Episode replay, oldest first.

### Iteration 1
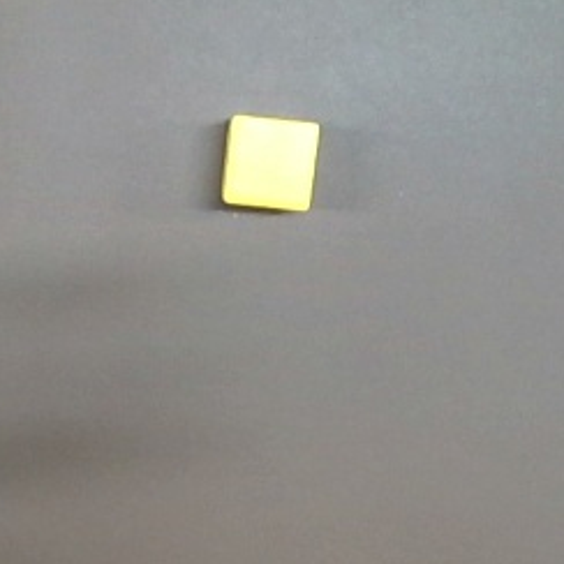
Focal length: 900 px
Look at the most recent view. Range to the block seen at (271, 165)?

52.7 cm


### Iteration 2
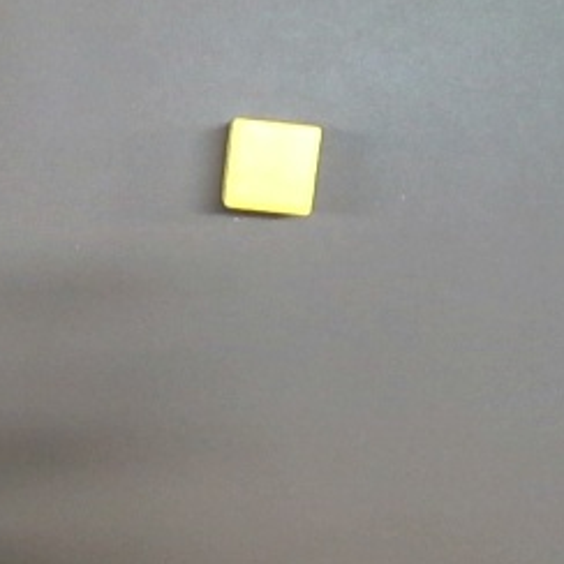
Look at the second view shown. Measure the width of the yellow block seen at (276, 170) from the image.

5.5 cm

